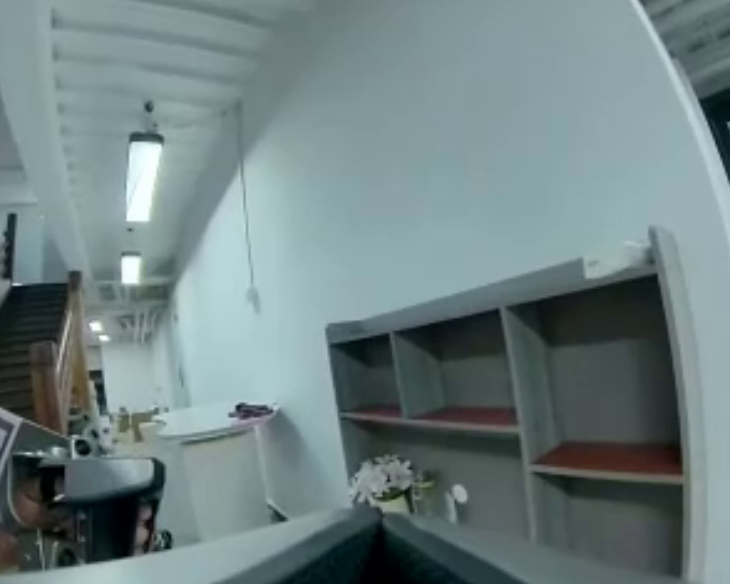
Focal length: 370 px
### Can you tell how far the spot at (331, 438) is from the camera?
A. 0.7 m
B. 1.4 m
B. 1.4 m

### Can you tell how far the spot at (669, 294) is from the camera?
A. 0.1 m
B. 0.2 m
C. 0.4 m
C. 0.4 m

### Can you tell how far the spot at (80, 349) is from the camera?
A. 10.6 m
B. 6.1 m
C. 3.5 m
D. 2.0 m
C. 3.5 m

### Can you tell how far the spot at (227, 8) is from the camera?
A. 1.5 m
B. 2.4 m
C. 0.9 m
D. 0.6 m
A. 1.5 m

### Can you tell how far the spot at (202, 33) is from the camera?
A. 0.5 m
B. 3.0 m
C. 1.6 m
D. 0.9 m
C. 1.6 m

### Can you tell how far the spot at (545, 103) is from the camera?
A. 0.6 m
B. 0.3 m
A. 0.6 m

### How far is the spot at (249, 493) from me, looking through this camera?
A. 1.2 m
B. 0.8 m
A. 1.2 m

